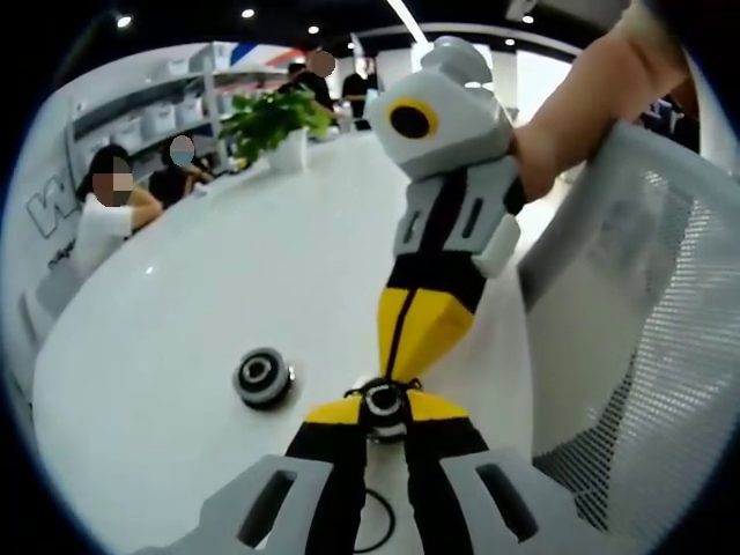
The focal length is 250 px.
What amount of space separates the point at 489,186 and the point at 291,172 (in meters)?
0.70

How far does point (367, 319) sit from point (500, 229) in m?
0.13

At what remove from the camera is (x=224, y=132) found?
0.55 m

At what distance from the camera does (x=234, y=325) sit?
0.659 feet

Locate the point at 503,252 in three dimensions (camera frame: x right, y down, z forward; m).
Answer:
(0.059, -0.015, 0.105)

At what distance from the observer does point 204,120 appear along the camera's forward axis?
4.627ft

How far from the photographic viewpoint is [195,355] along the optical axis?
17.4cm

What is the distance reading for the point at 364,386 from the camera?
130 millimetres

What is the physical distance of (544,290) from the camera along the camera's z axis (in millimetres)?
209

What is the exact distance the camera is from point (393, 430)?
0.11 meters

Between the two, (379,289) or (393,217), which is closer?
(379,289)

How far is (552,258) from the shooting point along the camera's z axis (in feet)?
0.64

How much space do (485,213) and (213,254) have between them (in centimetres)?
37.3

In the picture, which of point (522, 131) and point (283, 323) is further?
point (283, 323)

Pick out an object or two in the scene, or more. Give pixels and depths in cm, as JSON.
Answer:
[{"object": "wheel", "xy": [384, 419], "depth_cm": 11.3}]

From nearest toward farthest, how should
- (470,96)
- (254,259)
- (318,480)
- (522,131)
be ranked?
1. (318,480)
2. (470,96)
3. (522,131)
4. (254,259)

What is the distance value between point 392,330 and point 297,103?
0.74m

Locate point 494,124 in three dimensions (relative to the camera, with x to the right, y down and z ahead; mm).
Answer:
(58, -81, 94)
